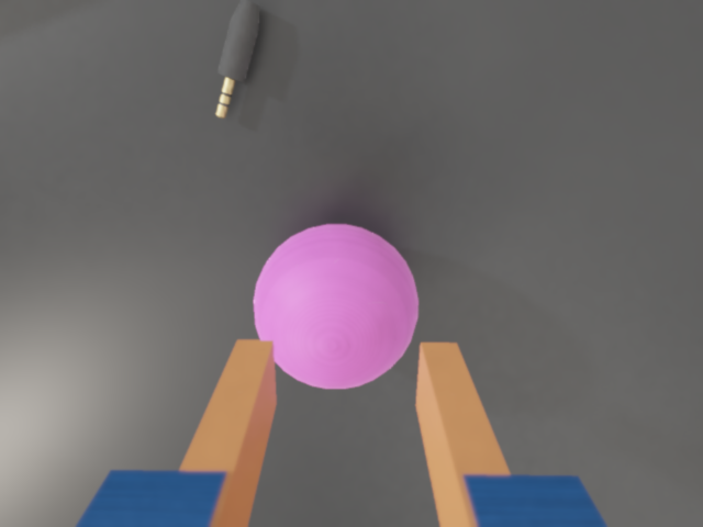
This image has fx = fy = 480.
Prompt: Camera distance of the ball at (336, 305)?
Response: Approx. 0.141 meters

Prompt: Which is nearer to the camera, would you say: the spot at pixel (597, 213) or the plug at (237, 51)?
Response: The plug at (237, 51)

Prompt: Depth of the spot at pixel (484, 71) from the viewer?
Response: Approx. 0.169 meters

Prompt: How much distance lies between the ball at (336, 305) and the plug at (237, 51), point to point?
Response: Approx. 0.091 meters

